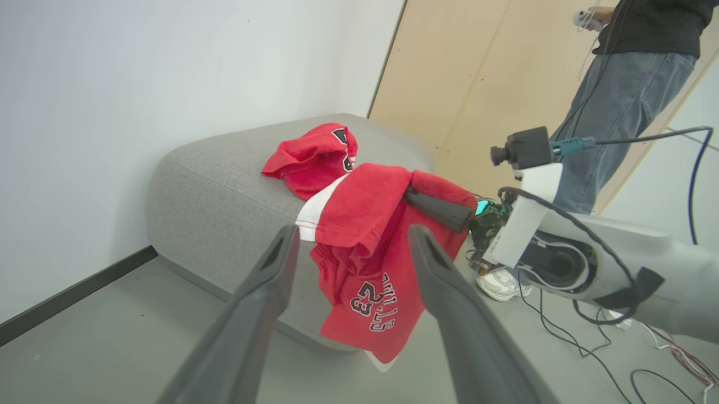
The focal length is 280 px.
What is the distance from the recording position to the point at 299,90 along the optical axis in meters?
0.973

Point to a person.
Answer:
(624, 84)

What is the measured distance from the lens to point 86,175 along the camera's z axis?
465 millimetres

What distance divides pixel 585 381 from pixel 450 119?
144.9cm

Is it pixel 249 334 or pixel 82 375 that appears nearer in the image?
pixel 249 334

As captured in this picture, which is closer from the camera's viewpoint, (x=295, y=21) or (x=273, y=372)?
(x=273, y=372)

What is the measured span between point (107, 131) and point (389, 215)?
20.82 inches

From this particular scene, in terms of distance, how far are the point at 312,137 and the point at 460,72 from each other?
1530 millimetres

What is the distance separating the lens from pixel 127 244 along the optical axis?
61.2cm

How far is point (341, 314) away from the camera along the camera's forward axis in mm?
290

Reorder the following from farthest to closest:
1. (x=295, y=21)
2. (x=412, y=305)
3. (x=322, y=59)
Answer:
(x=322, y=59) > (x=295, y=21) > (x=412, y=305)

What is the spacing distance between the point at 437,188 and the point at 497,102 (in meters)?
1.691

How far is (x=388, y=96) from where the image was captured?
6.098 feet

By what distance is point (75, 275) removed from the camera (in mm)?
523

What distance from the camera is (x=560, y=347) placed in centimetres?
85.5

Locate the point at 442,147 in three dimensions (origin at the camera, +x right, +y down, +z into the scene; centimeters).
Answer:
(55.4, -31.5, 185.4)

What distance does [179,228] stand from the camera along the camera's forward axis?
531 millimetres

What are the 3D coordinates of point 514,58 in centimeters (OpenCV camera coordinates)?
(89.1, -78.0, 156.4)
